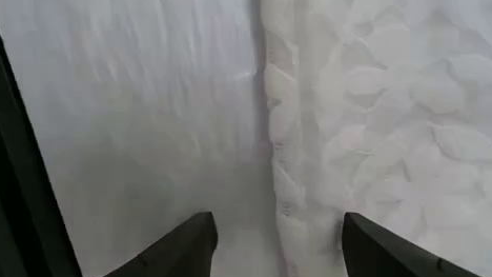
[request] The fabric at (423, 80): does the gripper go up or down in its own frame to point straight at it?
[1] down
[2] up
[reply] [2]
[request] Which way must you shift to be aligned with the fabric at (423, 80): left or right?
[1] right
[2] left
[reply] [1]
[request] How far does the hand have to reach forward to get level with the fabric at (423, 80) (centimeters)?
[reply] 1.5 cm
